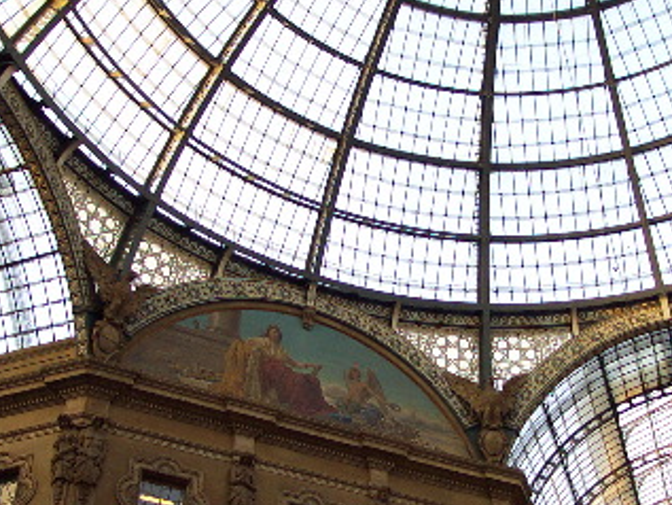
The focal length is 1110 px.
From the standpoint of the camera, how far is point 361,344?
35.7 meters

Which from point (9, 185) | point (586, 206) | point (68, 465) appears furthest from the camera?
point (586, 206)

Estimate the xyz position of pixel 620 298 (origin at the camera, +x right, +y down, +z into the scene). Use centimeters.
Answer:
(990, 158, 3822)

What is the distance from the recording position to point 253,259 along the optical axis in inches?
1412

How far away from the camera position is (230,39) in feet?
118

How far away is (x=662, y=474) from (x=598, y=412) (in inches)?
359

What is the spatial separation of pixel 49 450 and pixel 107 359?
313 cm

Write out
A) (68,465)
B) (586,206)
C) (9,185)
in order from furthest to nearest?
(586,206) → (9,185) → (68,465)

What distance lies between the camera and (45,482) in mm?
27742

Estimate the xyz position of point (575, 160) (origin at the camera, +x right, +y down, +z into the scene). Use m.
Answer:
(8.60, -3.30, 39.74)

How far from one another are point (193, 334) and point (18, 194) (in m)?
6.40

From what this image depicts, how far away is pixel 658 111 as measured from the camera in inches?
1538

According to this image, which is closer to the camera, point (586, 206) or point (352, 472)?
point (352, 472)

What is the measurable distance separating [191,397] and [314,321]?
6521mm

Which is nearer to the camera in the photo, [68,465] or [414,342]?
[68,465]

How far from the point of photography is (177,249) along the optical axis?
3452 cm

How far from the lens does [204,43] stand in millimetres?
35654

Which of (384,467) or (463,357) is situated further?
(463,357)

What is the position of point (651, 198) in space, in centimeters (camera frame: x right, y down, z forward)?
(1126, -193, 3928)

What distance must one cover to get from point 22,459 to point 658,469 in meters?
31.3

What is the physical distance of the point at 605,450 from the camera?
151 feet

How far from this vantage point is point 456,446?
113 ft

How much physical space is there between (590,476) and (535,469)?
5784 millimetres
